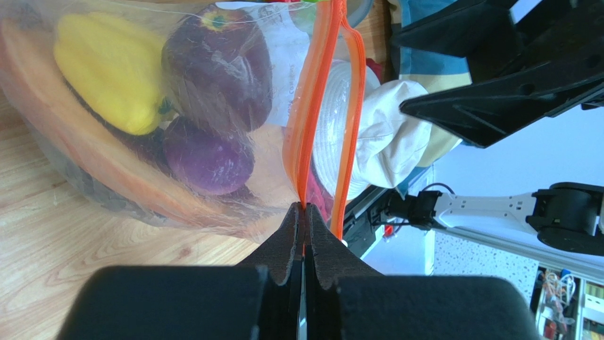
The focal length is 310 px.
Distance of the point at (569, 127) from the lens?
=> about 29.0 inches
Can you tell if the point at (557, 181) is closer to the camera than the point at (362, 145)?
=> no
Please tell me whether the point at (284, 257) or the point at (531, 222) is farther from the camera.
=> the point at (531, 222)
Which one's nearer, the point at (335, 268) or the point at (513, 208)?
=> the point at (335, 268)
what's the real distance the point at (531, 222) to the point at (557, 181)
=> about 18.4 inches
